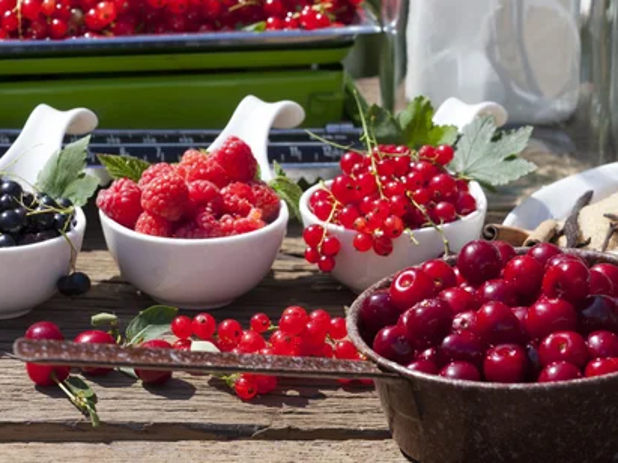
How far should the jaws open to grab the white bowl with red currant seen at [411, 191]? Round it. Answer: About 3 inches, judging by the image.
Distance of the white bowl with raspberry seen at [202, 215] from the lens? Round it. Answer: It's roughly 35 inches from the lens.
will need to grip the white bowl with raspberry seen at [202, 215], how wide is it
Round it. Answer: The white bowl with raspberry seen at [202, 215]: about 3 inches.
What size is the pile of raspberry seen at [194, 196] along its longest edge? Round it. Answer: It's 3 inches long.
please estimate depth for the pile of raspberry seen at [194, 196]
Round it. Answer: The pile of raspberry seen at [194, 196] sits about 36 inches away.
